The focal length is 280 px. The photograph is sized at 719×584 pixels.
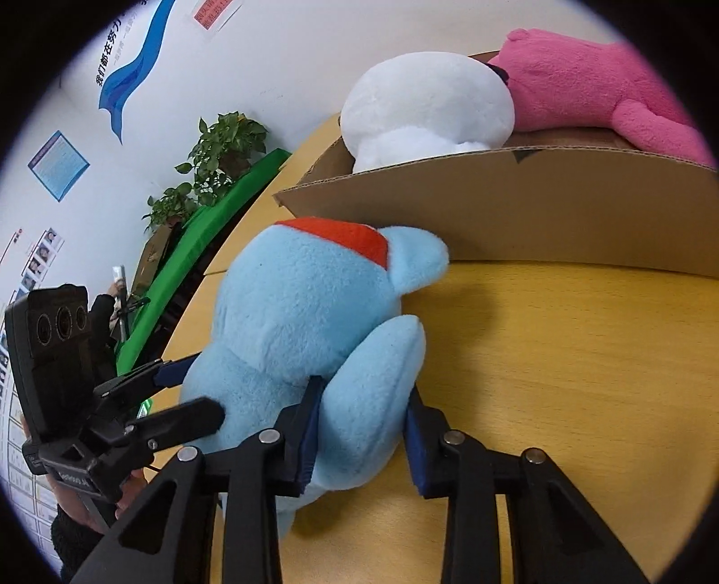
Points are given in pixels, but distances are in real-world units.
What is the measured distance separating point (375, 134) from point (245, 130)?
1.112 metres

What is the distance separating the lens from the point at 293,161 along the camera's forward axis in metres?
0.663

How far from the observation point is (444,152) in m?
0.158

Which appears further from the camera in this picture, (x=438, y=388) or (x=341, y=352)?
(x=438, y=388)

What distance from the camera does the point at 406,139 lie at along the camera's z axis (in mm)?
164

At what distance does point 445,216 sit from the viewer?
5.85 inches

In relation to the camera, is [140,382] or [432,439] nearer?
[432,439]

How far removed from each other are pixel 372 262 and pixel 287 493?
0.100 m

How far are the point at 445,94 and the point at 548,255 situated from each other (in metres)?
0.129

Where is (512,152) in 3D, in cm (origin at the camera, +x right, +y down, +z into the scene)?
(6.6, -6.9, 9.2)

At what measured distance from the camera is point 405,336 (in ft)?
0.356

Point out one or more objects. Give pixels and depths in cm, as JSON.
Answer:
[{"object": "box", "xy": [539, 211], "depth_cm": 11.4}]

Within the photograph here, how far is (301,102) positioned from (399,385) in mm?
1170

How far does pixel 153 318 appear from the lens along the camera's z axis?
76.4cm

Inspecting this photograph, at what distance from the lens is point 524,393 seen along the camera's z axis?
0.393ft

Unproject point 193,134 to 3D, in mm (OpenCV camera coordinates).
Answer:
(-947, -996, 1106)

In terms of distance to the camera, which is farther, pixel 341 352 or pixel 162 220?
pixel 162 220

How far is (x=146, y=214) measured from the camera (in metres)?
1.541
